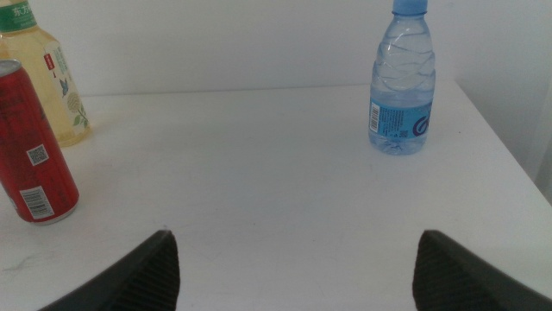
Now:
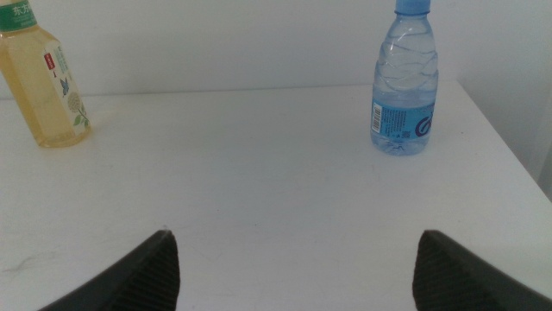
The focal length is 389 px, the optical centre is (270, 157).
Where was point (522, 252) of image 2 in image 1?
[518, 250]
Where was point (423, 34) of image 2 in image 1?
[421, 34]
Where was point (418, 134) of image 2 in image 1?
[416, 133]
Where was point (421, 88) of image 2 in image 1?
[418, 88]
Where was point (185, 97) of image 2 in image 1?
[184, 97]
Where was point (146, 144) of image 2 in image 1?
[145, 144]
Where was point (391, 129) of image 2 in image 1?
[388, 128]
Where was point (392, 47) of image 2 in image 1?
[389, 47]
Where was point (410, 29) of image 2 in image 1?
[408, 30]
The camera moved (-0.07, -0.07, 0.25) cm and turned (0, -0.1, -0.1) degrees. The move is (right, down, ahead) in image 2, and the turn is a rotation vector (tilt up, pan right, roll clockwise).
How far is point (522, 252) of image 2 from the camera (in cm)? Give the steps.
Same point in image 1: (518, 250)
Lens distortion: small
Corrected for the turn = (518, 250) rotated by (0, 0.1, 0.1) degrees = (519, 251)
Parallax in x = 519 - 522 = -3 px, too small to triangulate
Depth by eye ≈ 30.8 cm
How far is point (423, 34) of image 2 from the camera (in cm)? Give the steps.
Same point in image 1: (421, 34)
Lens distortion: small
Corrected for the turn = (421, 34) rotated by (0, 0.1, 0.1) degrees = (422, 34)
Parallax in x = 422 - 423 = -1 px, too small to triangulate
Depth by eye ≈ 38.1 cm
